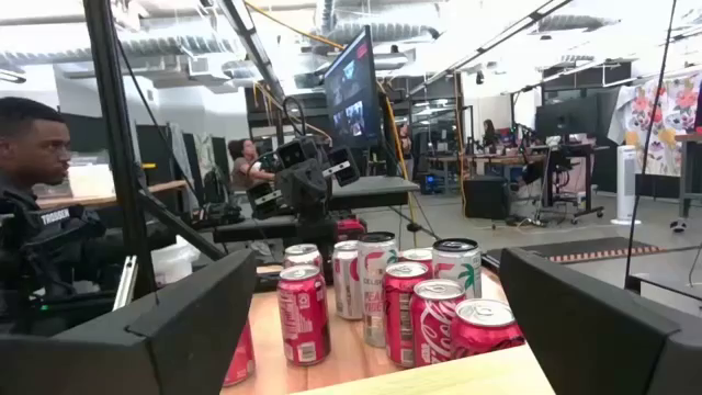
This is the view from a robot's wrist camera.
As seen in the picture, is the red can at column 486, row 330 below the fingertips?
yes

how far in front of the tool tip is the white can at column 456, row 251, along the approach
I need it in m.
approximately 0.272 m

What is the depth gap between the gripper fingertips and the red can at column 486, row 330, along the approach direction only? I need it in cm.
approximately 15.8 cm

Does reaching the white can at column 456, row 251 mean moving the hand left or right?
right

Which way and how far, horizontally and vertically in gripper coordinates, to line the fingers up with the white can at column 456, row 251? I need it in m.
right by 0.115 m, down by 0.146 m

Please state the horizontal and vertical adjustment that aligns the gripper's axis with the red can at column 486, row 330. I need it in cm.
right by 11.1 cm, down by 16.2 cm

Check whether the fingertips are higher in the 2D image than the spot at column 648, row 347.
yes

